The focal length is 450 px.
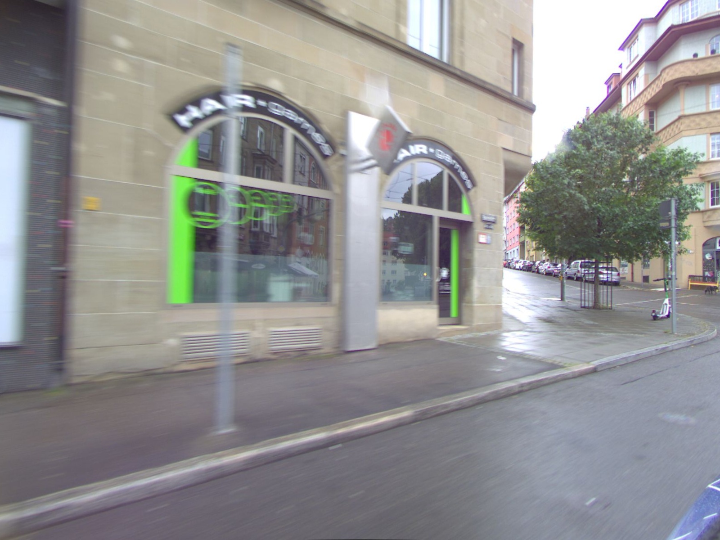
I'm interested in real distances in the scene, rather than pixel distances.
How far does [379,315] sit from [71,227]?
4727mm

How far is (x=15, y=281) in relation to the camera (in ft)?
15.9

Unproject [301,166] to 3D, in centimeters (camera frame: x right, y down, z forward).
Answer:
(-115, -197, 886)

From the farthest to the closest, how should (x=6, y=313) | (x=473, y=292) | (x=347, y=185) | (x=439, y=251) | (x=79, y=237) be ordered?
(x=473, y=292) → (x=439, y=251) → (x=347, y=185) → (x=79, y=237) → (x=6, y=313)

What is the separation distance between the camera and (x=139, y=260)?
18.3 ft

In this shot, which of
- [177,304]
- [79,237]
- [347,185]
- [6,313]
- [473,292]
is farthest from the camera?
[473,292]

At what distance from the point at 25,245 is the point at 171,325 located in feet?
5.83

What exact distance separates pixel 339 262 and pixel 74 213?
3.71 metres

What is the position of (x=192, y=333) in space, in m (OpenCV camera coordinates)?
(-2.20, 0.80, 5.92)

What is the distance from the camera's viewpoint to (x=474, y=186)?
947 centimetres

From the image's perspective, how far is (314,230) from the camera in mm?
7894

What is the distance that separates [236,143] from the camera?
390 centimetres

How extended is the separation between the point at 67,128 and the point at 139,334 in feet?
8.02

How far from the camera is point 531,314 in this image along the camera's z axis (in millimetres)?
12812

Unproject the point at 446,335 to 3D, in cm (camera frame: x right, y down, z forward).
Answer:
(171, 124, 884)

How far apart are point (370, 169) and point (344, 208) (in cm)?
80

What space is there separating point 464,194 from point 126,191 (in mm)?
6312

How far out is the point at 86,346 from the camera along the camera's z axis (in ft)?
17.1

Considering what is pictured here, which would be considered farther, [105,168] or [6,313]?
[105,168]

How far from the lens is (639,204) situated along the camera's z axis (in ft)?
45.2

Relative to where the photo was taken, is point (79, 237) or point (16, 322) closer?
point (16, 322)

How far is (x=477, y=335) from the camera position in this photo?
8968 millimetres

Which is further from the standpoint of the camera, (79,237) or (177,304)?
(177,304)
